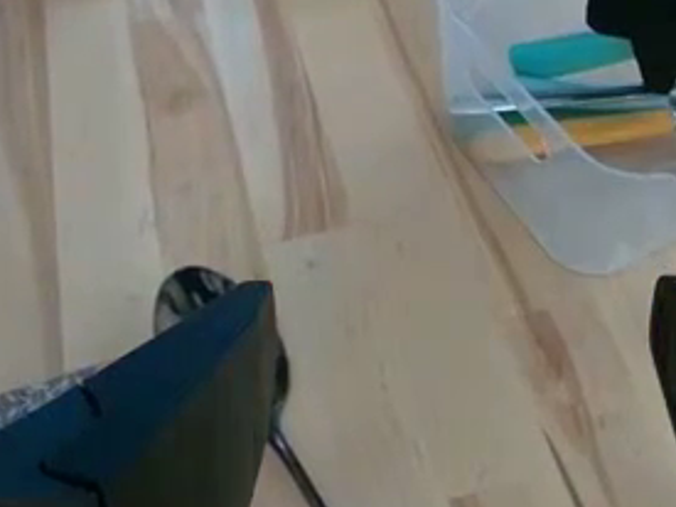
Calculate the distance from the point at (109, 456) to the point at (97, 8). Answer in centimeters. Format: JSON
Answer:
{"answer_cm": 44.0}
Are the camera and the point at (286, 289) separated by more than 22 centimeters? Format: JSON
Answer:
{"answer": true}
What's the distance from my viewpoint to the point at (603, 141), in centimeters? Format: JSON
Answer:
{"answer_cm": 38.3}
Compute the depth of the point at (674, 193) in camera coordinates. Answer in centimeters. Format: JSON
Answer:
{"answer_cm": 31.9}
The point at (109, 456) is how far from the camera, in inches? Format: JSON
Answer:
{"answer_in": 2.5}
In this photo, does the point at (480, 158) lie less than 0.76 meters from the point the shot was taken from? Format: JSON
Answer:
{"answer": true}
